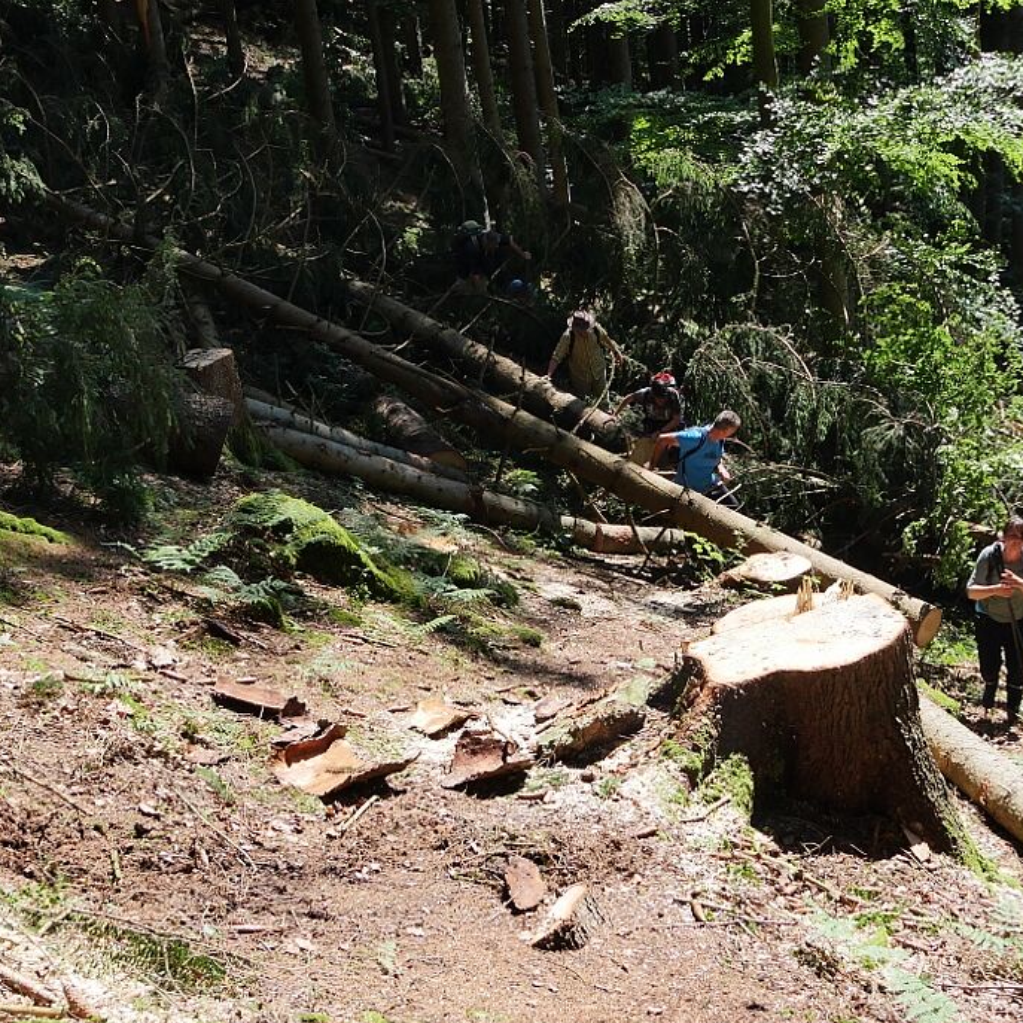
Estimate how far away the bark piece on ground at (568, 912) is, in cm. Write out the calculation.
Edges: (586, 887), (533, 948)
Physical size ≈ 27.6 cm
Size in pixels = √((586 - 533)² + (948 - 887)²) = 81 px
Focal length ≈ 1270 px
Depth = focal length × physical size / size in pixels = 1270 × 27.6 / 81 = 432.7 cm
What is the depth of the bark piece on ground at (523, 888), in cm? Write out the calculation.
Edges: (520, 856), (520, 913)
Physical size ≈ 20.6 cm
Size in pixels = 913 - 856 = 57 px
Depth = focal length × physical size / size in pixels = 1270 × 20.6 / 57 = 459.0 cm
